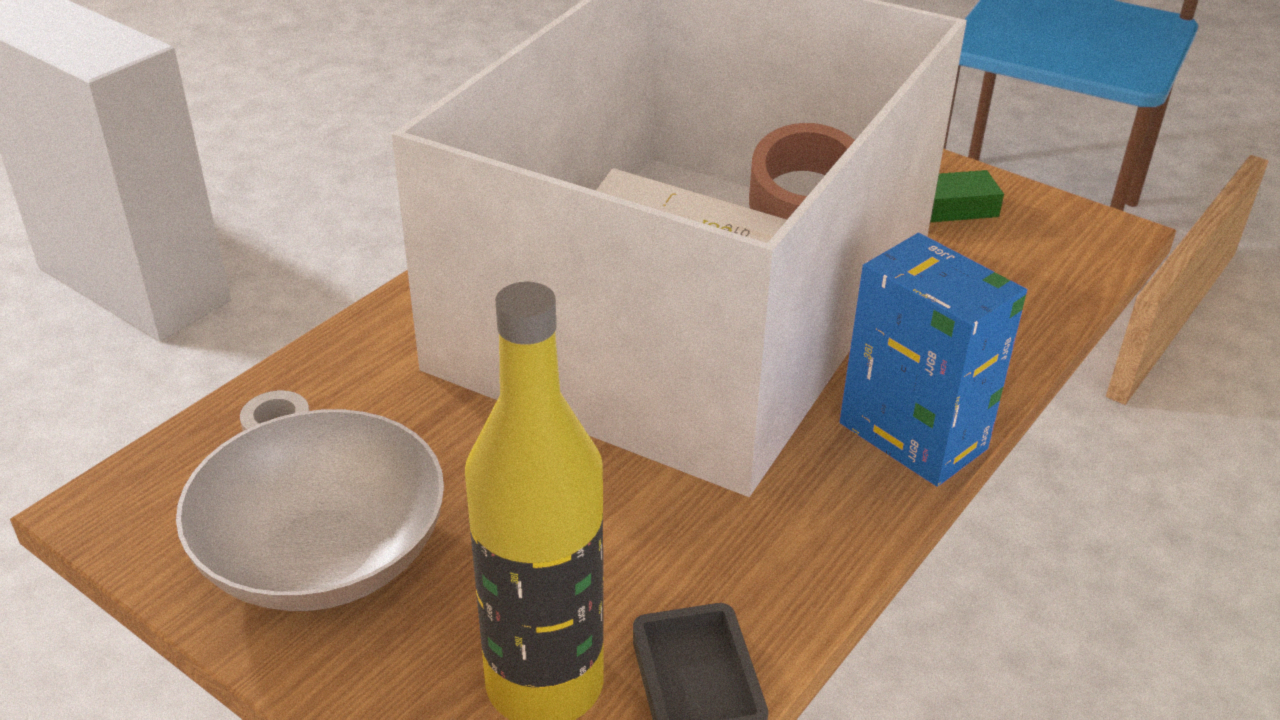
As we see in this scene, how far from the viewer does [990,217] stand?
1.272 m

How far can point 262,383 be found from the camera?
106.2 cm

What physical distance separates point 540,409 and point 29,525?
474mm

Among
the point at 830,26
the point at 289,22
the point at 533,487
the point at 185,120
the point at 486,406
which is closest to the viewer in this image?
the point at 533,487

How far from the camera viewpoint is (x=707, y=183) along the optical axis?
1.309 metres

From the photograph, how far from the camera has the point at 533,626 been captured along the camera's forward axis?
0.749 meters

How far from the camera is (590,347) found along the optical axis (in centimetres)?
96.3

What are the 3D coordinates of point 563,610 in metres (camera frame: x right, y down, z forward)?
(-0.044, 0.143, 0.745)

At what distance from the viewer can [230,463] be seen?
36.64 inches

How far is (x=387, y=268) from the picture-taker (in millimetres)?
2796

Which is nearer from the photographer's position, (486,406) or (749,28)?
(486,406)

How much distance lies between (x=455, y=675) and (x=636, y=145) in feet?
2.073

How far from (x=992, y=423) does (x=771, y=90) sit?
41.0cm

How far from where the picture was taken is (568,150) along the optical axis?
3.857ft

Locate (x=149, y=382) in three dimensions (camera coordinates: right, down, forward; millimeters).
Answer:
(-935, 43, 2491)

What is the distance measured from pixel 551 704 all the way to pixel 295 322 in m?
1.978

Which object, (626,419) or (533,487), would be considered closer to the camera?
(533,487)
